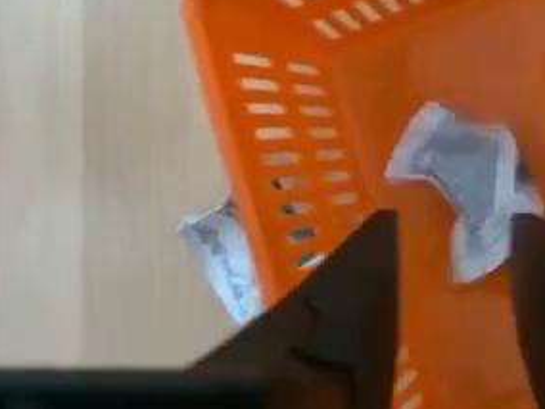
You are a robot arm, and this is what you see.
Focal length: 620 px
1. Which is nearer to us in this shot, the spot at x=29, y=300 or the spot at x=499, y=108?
The spot at x=499, y=108.
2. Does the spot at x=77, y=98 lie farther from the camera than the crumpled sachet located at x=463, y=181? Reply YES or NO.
YES.
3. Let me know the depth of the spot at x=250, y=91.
17.3 cm.
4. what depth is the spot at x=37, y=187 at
26.2 cm.
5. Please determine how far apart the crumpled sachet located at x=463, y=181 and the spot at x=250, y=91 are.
6.9 cm.
